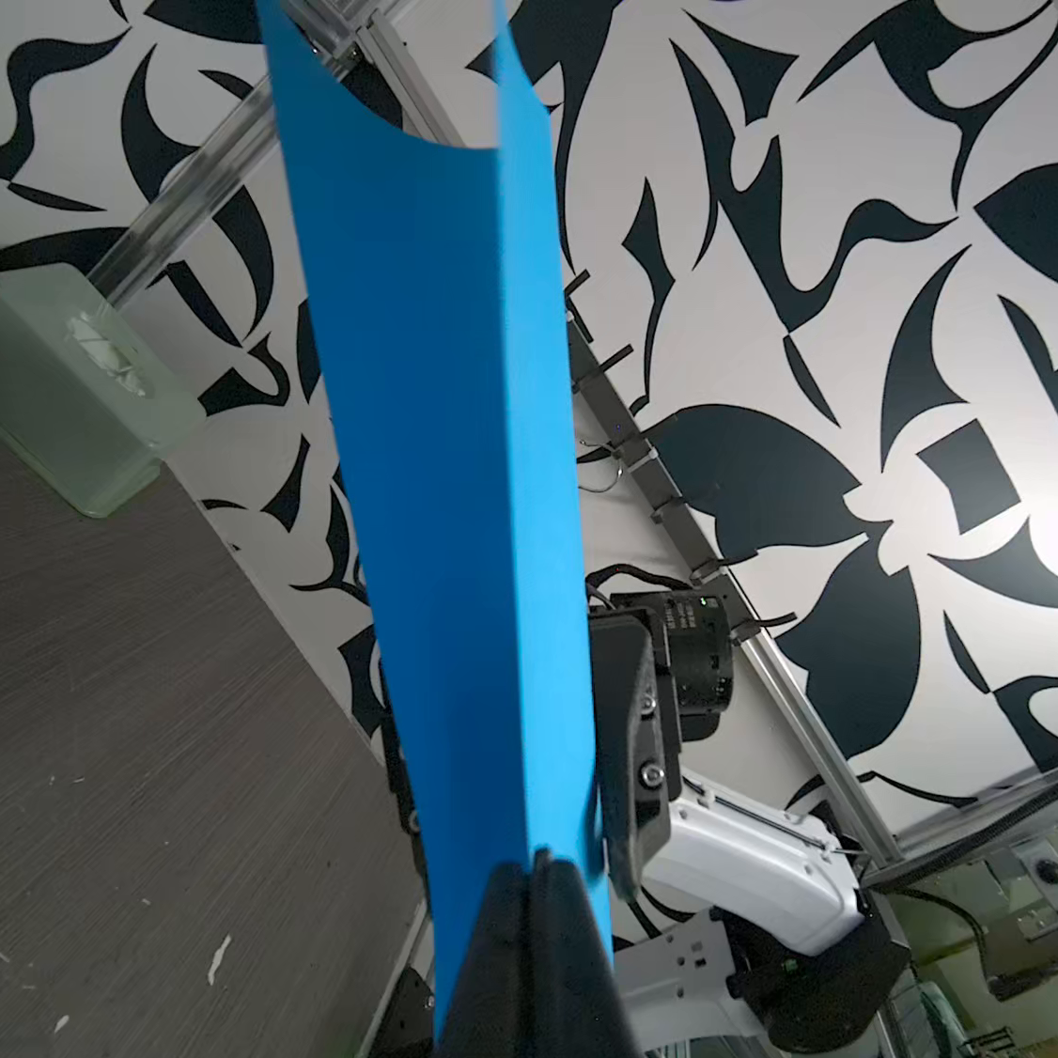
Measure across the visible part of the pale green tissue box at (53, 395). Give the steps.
Actual size ≈ 15.2 cm
Opposite edges: (9, 444), (123, 319)
Size in the image = √((123 - 9)² + (444 - 319)²) = 169 px
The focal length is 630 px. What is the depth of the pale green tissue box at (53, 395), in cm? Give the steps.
Depth = focal length × actual size / size in the image = 630 × 15.2 / 169 = 56.7 cm
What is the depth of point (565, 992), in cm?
6.8
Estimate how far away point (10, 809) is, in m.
0.43
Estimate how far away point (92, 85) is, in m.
0.53
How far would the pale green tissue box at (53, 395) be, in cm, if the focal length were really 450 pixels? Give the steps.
Depth = focal length × actual size / size in the image = 450 × 15.2 / 169 = 40.5 cm
